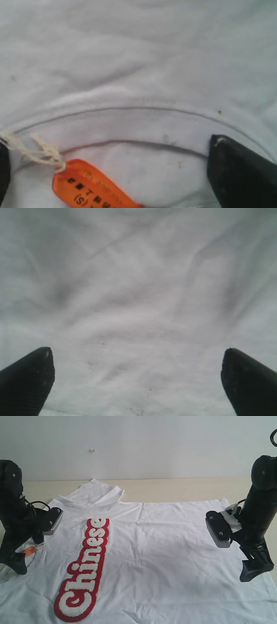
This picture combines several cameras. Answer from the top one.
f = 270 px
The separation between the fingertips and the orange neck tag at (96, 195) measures 1.7 centimeters.
